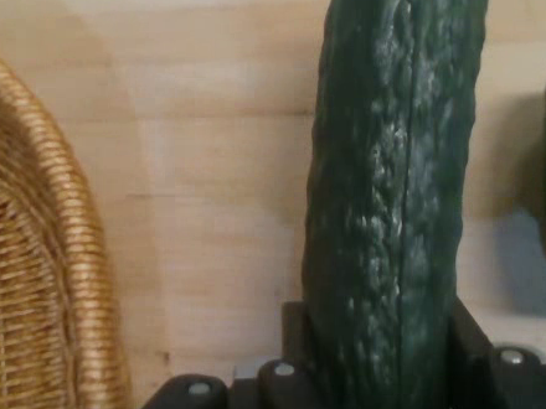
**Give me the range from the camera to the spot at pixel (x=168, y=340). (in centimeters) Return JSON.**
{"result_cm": 28.2}

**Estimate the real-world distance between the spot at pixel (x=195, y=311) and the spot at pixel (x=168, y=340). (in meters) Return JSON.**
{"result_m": 0.015}

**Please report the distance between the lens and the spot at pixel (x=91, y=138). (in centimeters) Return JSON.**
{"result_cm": 30.2}

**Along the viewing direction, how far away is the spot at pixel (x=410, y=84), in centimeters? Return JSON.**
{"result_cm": 15.6}

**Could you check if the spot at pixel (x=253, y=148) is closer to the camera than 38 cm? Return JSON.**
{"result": true}

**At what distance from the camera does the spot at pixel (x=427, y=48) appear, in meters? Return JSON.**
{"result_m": 0.157}

